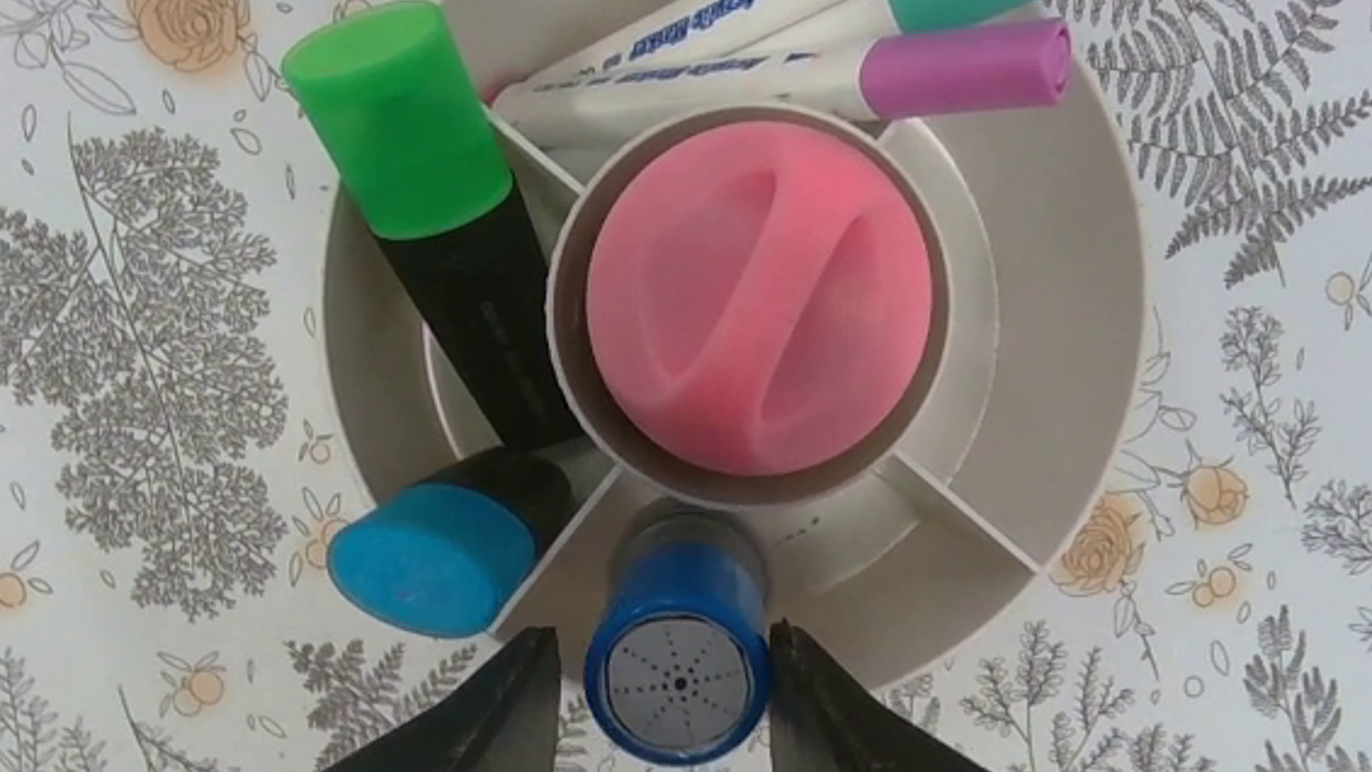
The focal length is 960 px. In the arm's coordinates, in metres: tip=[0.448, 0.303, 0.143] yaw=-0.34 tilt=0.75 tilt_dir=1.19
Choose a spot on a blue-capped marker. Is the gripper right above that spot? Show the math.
Blue-capped marker: pixel (678, 649)
Where the gripper would land: (662, 647)
Offset right in the picture ≈ 0.002 m
Offset up in the picture ≈ 0.003 m
Picture right, in the arm's axes = (cos(yaw), sin(yaw)) = (cos(-0.34), sin(-0.34)) = (0.943, -0.333)
Picture up, in the arm's axes = (-sin(yaw), cos(yaw)) = (0.333, 0.943)
Move = offset right · picture right + offset up · picture up = 0.002 · (0.943, -0.333) + 0.003 · (0.333, 0.943) = (0.003, 0.002) m
Target = tip + move = (0.448, 0.303) + (0.003, 0.002) = (0.451, 0.305) m
Length of the move = √(0.003² + 0.002²) = 0.004 m
Lined up (within 0.02 m)? 0.004 < 0.02, so yes
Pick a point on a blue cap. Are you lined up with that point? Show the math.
Blue cap: pixel (440, 557)
Where the gripper would land: (662, 647)
Offset right in the picture ≈ -0.032 m
Offset up in the picture ≈ 0.016 m
Picture right, in the arm's axes = (cos(yaw), sin(yaw)) = (cos(-0.34), sin(-0.34)) = (0.943, -0.333)
Picture up, in the arm's axes = (-sin(yaw), cos(yaw)) = (0.333, 0.943)
Move = offset right · picture right + offset up · picture up = -0.032 · (0.943, -0.333) + 0.016 · (0.333, 0.943) = (-0.025, 0.026) m
Target = tip + move = (0.448, 0.303) + (-0.025, 0.026) = (0.423, 0.329) m
Length of the move = √((-0.025)² + 0.026²) = 0.036 m
Lined up (within 0.02 m)? 0.036 ≥ 0.02, so no
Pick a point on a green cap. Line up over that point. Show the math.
Green cap: pixel (382, 83)
Where the gripper would land: (662, 647)
Offset right in the picture ≈ -0.042 m
Offset up in the picture ≈ 0.086 m
Picture right, in the arm's axes = (cos(yaw), sin(yaw)) = (cos(-0.34), sin(-0.34)) = (0.943, -0.333)
Picture up, in the arm's axes = (-sin(yaw), cos(yaw)) = (0.333, 0.943)
Move = offset right · picture right + offset up · picture up = -0.042 · (0.943, -0.333) + 0.086 · (0.333, 0.943) = (-0.011, 0.095) m
Target = tip + move = (0.448, 0.303) + (-0.011, 0.095) = (0.437, 0.398) m
Length of the move = √((-0.011)² + 0.095²) = 0.096 m
Lined up before the move (within 0.02 m)? 0.096 ≥ 0.02, so no
